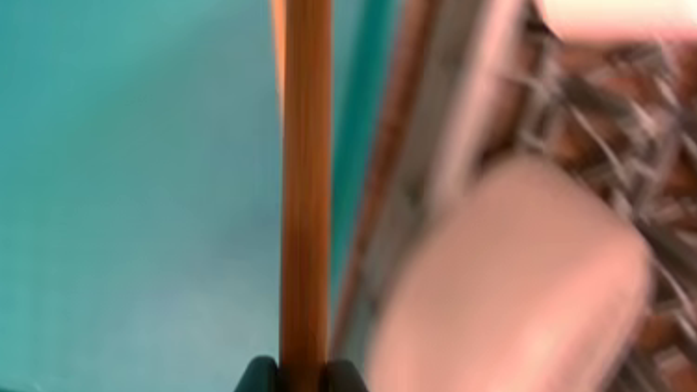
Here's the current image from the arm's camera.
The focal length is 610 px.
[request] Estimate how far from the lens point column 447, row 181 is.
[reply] 0.195 m
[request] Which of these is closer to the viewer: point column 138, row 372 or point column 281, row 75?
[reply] point column 281, row 75
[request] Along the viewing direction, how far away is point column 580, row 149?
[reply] 0.283 m
